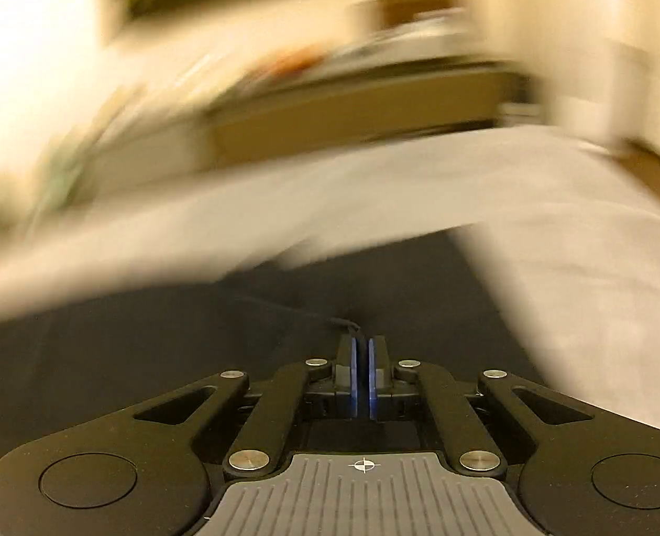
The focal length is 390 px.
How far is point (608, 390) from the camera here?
0.192 m

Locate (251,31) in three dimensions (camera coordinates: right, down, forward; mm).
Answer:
(-360, -1009, 1436)

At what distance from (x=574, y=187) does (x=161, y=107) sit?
5.184 ft

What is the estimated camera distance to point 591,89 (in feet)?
3.898

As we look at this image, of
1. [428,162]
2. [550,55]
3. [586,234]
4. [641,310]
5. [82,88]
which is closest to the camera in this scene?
[641,310]

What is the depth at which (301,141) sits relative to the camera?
4.570 feet

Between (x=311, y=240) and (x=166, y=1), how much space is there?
1542mm

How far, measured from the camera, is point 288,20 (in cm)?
141.2

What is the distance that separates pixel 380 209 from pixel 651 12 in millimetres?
1581

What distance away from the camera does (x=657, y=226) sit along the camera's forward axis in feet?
0.951

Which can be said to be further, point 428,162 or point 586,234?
point 428,162

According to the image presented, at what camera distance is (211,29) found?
141.7 cm

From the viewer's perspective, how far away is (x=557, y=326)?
24.3 cm

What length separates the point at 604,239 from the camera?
0.296m

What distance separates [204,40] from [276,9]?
0.344 m

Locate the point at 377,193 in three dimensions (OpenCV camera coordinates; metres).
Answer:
(0.055, -0.086, 0.445)

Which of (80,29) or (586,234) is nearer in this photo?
(586,234)

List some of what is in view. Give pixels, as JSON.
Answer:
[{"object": "trousers", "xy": [151, 358]}]
